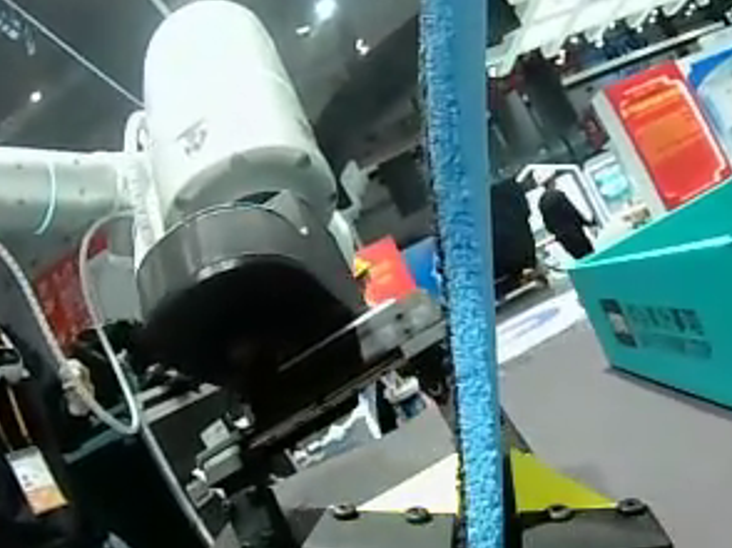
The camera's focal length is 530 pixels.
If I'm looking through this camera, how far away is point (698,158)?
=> I'd estimate 599.7 centimeters.
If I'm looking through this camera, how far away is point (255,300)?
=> I'd estimate 18.0 centimeters.
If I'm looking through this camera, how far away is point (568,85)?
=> I'd estimate 716.6 centimeters.
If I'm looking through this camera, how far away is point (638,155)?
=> I'd estimate 634.1 centimeters.
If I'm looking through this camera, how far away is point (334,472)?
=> I'd estimate 81.6 centimeters.
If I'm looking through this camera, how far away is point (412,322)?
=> I'd estimate 20.2 centimeters.
